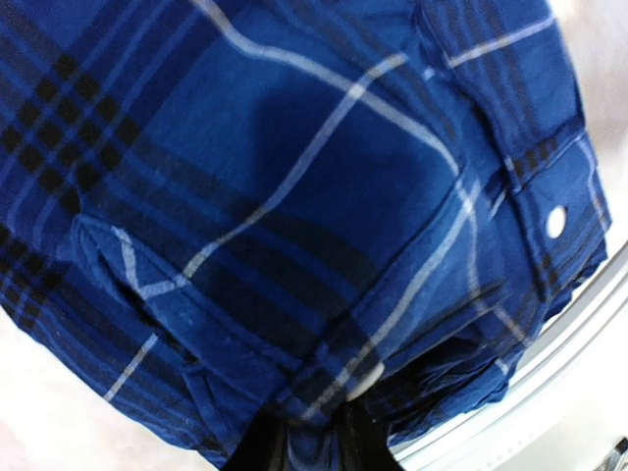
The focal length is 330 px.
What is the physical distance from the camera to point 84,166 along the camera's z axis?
0.274 feet

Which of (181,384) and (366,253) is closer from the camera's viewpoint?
(366,253)

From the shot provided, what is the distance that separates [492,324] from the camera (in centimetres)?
11.0

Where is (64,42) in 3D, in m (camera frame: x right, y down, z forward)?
(-0.074, -0.056, 0.070)

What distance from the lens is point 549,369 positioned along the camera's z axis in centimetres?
18.1

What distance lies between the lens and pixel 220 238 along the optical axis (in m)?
0.081

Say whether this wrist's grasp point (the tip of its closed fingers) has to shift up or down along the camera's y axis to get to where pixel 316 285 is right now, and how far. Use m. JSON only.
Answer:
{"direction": "up", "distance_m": 0.040}

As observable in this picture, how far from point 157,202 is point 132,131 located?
0.023 meters

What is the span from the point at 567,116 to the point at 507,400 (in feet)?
0.609

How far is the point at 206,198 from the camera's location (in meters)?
0.081

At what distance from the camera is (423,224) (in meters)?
0.077

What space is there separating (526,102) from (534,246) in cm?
5.6

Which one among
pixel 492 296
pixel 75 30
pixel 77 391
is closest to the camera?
pixel 75 30

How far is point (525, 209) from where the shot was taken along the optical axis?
10.7 centimetres

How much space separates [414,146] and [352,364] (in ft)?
0.176

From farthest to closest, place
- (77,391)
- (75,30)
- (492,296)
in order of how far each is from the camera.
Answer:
(77,391), (492,296), (75,30)

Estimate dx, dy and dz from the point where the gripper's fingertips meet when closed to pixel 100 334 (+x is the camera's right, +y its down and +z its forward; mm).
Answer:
(-77, -15, 9)

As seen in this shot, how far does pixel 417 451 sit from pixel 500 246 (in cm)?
16.2

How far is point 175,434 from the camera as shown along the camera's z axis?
0.115 meters

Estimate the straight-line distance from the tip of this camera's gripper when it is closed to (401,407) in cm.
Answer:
7.0

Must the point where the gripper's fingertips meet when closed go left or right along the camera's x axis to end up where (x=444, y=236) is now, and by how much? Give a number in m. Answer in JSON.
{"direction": "right", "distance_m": 0.033}

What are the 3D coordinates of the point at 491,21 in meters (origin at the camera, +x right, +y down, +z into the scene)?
(0.065, -0.076, 0.092)

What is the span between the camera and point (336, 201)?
79 millimetres

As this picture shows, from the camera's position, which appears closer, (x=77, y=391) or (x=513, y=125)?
(x=513, y=125)

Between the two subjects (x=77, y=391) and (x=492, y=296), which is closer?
(x=492, y=296)

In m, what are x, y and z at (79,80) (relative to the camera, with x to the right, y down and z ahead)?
(-0.069, -0.044, 0.076)

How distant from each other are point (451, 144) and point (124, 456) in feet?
0.789
